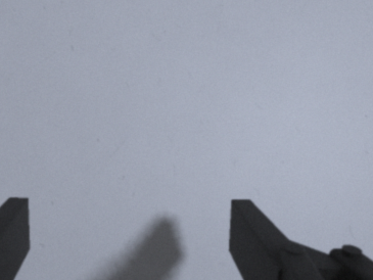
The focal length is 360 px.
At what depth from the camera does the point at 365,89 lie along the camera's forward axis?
0.20 metres

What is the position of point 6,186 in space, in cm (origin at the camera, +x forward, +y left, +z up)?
(16.0, 8.4, -2.2)

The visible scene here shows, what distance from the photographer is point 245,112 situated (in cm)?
18.9

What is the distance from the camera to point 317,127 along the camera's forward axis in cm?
19.5

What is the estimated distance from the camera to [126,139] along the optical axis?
0.573 feet

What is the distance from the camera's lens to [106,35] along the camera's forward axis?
0.599 feet

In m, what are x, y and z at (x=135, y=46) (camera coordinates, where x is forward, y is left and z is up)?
(0.184, 0.027, 0.050)

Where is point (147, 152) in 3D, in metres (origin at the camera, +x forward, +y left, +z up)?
(0.176, 0.019, -0.006)

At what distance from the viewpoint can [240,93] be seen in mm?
191

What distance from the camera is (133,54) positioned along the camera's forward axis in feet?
0.60

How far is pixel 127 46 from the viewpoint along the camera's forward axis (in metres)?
0.18

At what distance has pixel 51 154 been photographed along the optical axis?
0.17 m
